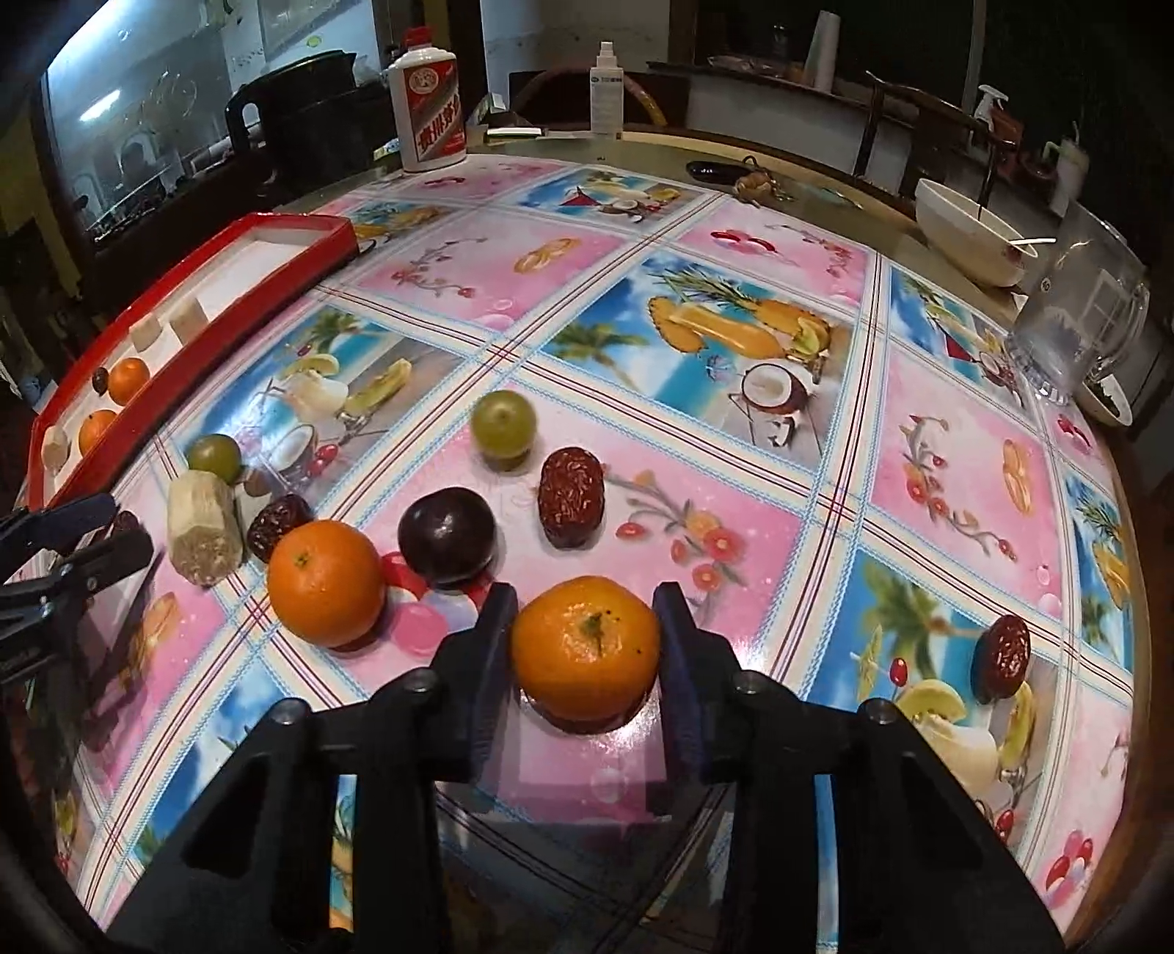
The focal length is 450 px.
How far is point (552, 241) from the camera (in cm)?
25.8
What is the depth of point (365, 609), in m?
0.11
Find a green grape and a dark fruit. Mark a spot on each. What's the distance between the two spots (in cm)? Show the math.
Green grape: pixel (503, 422), depth ≈ 14.1 cm
Dark fruit: pixel (450, 528), depth ≈ 11.8 cm
Difference across the image ≈ 3.3 cm
Depth difference = 14.1 - 11.8 = 2.3 cm
Distance = √(difference across the image² + depth difference²) = √(3.3² + 2.3²) = 4.0 cm
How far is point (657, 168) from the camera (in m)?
0.37
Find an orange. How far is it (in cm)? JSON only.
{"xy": [328, 591], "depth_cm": 10.1}
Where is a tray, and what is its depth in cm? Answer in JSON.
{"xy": [250, 269], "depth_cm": 27.0}
